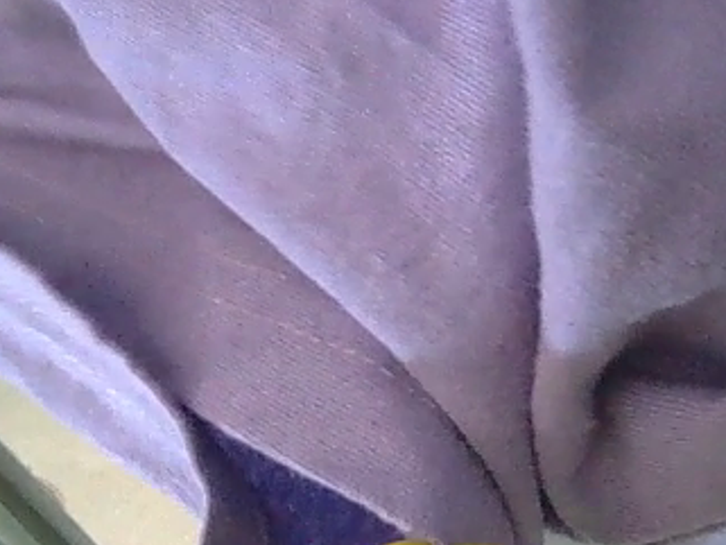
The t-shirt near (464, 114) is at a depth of 4 inches.
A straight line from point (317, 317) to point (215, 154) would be 1 inch long.
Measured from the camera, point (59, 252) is 5 inches away.
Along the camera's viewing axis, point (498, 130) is 4 inches out.
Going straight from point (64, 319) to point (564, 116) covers 3 inches.
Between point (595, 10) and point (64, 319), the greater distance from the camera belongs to point (64, 319).
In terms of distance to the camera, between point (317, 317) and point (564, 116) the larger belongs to point (317, 317).
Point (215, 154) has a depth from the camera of 4 inches.
